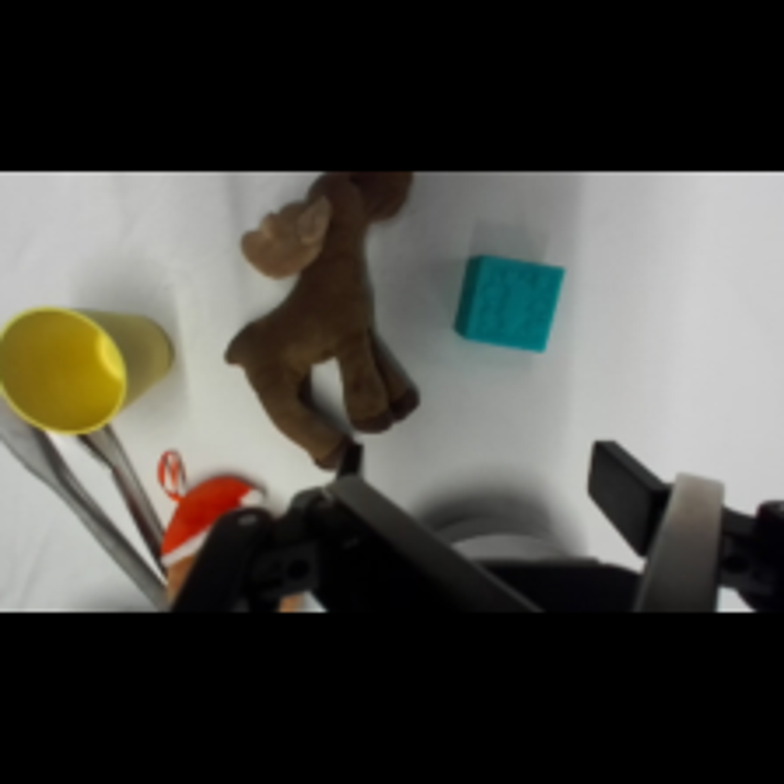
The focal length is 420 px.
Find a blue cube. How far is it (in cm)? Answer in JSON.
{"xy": [509, 302], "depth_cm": 27.0}
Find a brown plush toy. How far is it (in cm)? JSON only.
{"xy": [327, 316], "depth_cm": 27.4}
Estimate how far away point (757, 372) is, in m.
0.333
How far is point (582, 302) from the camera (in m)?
0.320
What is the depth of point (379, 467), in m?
0.351
